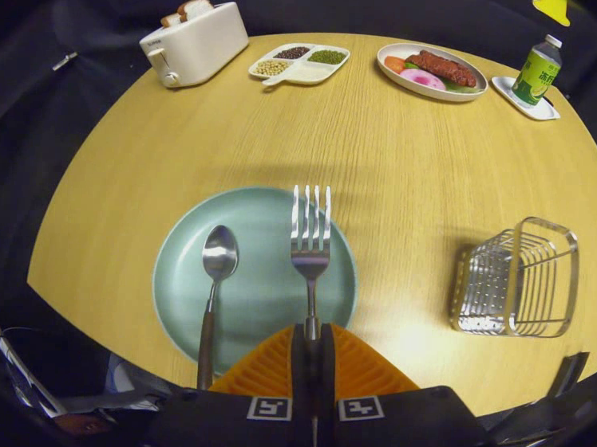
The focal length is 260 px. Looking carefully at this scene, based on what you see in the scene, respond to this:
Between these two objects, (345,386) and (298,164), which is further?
(298,164)

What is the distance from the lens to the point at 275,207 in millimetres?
273

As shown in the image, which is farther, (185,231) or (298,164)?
(298,164)

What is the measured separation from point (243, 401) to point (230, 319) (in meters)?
0.18

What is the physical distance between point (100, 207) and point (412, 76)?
56.3 centimetres

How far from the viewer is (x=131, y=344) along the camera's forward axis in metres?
0.24

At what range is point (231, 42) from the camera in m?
0.42

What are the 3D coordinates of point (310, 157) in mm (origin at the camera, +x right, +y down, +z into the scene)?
(13, -93, 309)

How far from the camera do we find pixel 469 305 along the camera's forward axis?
0.625 ft

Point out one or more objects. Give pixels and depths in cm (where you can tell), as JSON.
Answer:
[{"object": "table", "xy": [406, 162], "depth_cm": 28.7}, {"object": "divided dish", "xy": [301, 64], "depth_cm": 38.9}, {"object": "wire cutlery holder", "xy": [518, 278]}, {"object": "toaster", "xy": [195, 42]}, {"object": "food plate", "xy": [432, 71], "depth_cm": 32.8}, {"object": "bottle", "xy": [537, 71]}]

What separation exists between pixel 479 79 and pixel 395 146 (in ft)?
0.90

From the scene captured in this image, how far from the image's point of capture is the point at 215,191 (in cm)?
30.9

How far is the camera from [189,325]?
0.23m

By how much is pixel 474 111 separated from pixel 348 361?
43.0 centimetres

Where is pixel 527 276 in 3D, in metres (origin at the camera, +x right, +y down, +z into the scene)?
(0.248, 0.067, 0.198)

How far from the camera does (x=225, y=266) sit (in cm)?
25.6

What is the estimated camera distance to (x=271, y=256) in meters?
0.26

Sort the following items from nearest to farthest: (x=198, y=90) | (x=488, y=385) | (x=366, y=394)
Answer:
1. (x=366, y=394)
2. (x=488, y=385)
3. (x=198, y=90)
